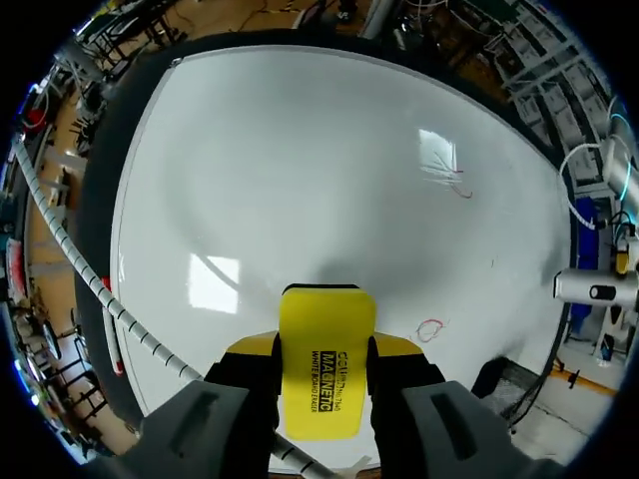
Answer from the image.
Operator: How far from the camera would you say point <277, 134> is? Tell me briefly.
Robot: It's 17.0 centimetres away.
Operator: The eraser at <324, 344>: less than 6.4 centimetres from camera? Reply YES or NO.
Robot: NO
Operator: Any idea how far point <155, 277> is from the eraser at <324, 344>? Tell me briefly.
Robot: 17.5 centimetres
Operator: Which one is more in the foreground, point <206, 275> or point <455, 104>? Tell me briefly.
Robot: Point <206, 275>, I think.
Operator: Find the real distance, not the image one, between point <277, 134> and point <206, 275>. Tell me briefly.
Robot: Somewhere around 14.1 centimetres.
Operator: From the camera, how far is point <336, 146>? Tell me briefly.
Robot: 17.7 centimetres or so.
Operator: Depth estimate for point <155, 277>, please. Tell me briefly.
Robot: It's roughly 15.3 centimetres from the lens.
